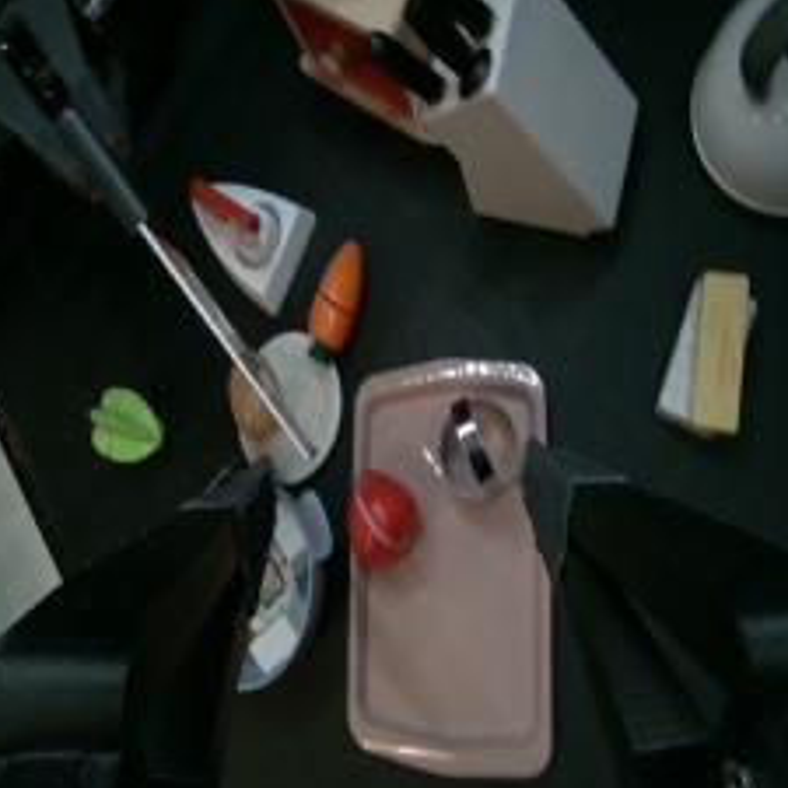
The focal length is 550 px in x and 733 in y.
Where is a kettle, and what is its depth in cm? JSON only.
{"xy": [768, 64], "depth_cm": 31.0}
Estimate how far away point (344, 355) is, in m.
0.471
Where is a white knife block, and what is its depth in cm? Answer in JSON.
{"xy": [502, 92], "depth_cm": 31.4}
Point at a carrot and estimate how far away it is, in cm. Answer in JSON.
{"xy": [337, 292], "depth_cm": 44.8}
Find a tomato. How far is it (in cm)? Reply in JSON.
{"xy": [379, 516], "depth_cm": 39.2}
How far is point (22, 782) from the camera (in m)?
0.069
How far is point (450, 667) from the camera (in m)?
0.402
